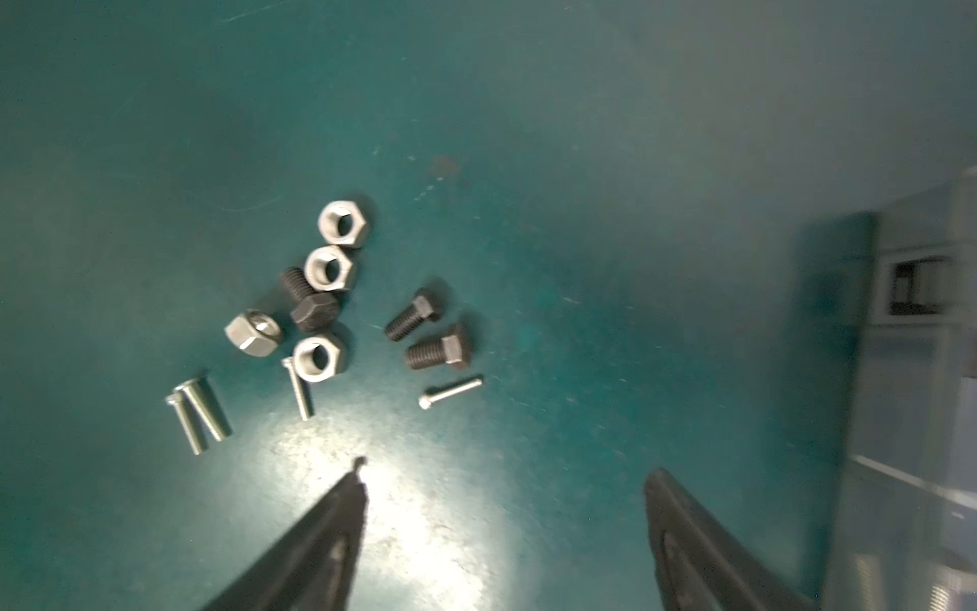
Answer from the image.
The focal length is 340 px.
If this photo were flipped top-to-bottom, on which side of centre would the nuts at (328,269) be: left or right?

left

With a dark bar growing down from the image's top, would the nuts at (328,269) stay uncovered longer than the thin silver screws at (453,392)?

no

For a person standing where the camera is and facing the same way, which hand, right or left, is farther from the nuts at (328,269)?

right

